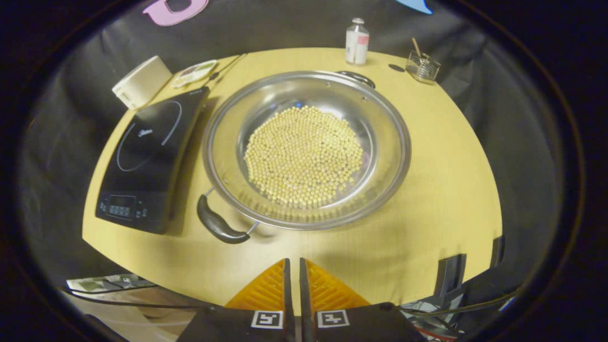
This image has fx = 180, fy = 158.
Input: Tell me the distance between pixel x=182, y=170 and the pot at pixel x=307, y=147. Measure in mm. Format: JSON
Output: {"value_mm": 238}
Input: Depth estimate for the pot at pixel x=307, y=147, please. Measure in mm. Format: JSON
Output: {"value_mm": 288}
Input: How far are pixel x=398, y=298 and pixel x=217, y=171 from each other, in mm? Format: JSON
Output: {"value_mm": 332}
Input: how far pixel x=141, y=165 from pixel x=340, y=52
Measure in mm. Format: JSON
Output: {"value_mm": 666}
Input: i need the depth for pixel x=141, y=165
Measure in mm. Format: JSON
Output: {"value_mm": 231}
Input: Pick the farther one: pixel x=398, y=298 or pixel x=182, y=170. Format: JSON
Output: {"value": "pixel x=182, y=170"}
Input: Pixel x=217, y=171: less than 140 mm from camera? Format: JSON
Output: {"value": false}
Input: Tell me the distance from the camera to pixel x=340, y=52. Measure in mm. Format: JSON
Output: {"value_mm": 481}
